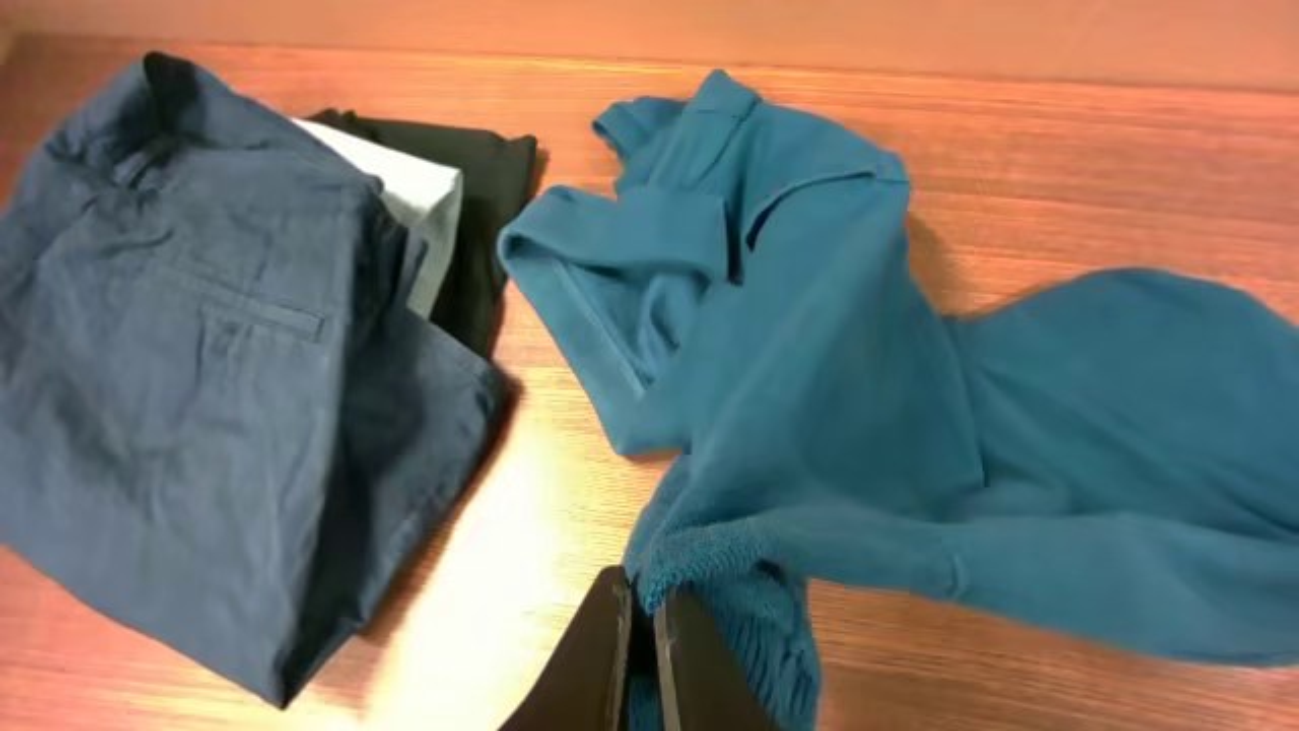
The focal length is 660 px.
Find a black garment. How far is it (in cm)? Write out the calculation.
Position in the image: (250, 419)
Edge pixels: (63, 584), (354, 170)
Size in the image = √((354 − 63)² + (584 − 170)²) = 506 px
Physical size ≈ 25.5 cm
Depth = focal length × physical size ÷ size in the image = 660 × 25.5 ÷ 506 = 33.3 cm
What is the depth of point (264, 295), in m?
0.36
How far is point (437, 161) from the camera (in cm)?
45.3
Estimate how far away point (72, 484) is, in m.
0.33
